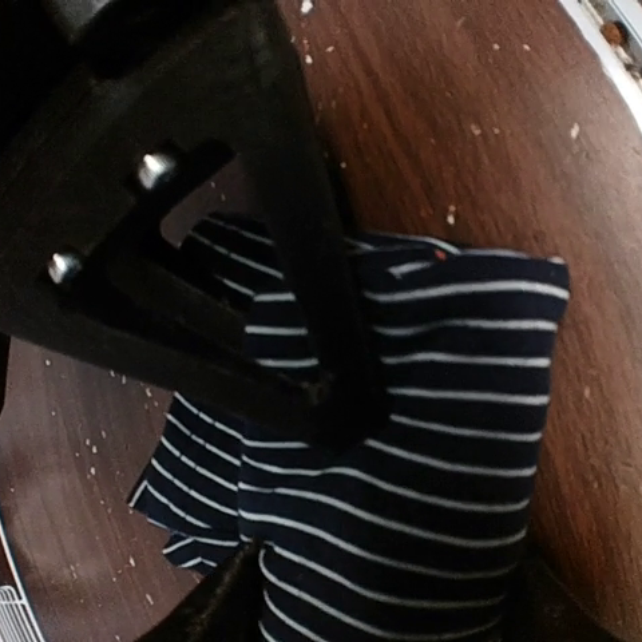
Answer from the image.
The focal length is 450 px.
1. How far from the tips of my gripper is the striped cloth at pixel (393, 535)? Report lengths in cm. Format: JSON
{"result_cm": 2.5}
